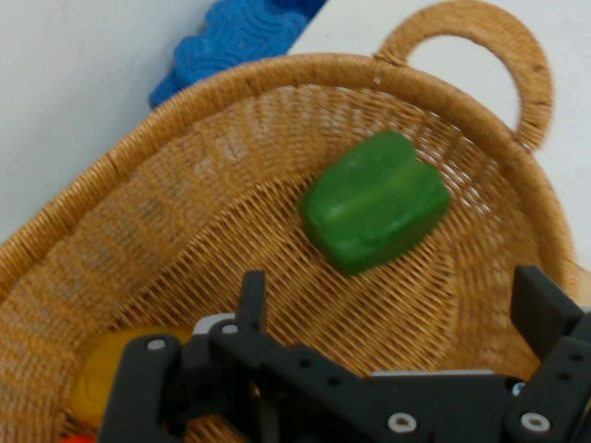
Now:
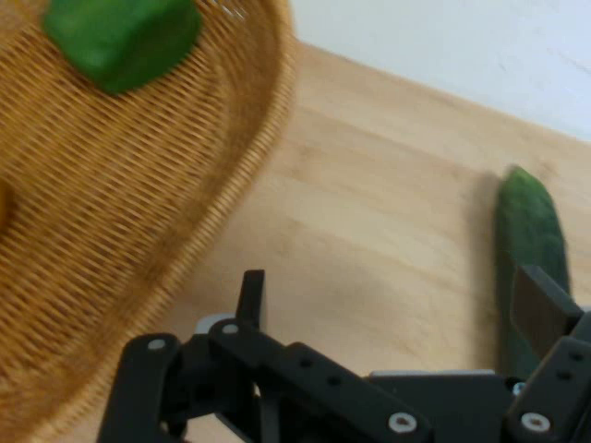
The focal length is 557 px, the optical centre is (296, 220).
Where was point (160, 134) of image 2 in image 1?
[383, 320]
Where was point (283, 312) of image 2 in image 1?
out of view
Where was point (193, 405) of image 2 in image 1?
on the gripper
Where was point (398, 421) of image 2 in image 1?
on the gripper
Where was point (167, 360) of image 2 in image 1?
on the gripper
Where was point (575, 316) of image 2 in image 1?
on the gripper
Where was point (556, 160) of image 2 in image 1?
out of view
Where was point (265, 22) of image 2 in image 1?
[527, 238]
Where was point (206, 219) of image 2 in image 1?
out of view
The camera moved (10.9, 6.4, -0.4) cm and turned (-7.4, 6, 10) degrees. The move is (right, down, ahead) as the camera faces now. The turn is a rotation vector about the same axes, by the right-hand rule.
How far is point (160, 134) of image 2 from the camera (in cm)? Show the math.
Same point in image 1: (383, 320)
Lens distortion: small
With the camera's turn undone = (383, 320) rotated by (7.4, -6, -10) degrees = (333, 235)
Disparity in x = 333 − 160 = 173 px
Pixels from centre = 333 − 296 = 37 px
Depth = (focal length × move right − pixels from centre × move ahead) / disparity = (557 × 10.9 − 37 × (-0.4)) / 173 = (6071.3 − (-14.8)) / 173 = 6086.1 / 173 = 35.2 cm
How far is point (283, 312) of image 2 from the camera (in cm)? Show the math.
Same point in image 1: out of view, so can't triangulate
Depth by eye ≈ 32.6 cm
